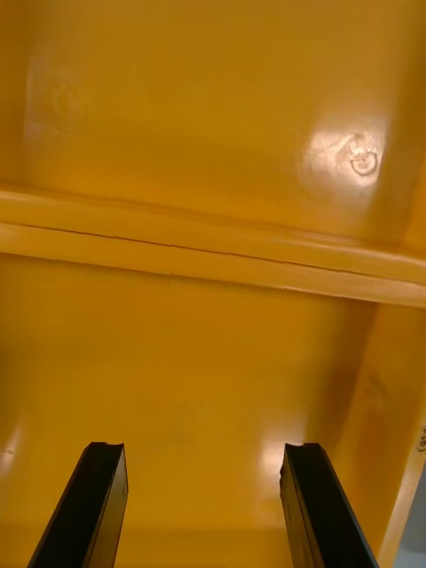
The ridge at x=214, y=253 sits 189 mm from the camera.
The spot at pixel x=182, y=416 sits 278 mm from the camera.
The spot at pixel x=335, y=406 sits 294 mm from the camera.
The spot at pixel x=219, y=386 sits 277 mm from the camera.
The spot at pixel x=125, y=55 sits 220 mm from the camera.
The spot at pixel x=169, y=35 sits 221 mm from the camera.
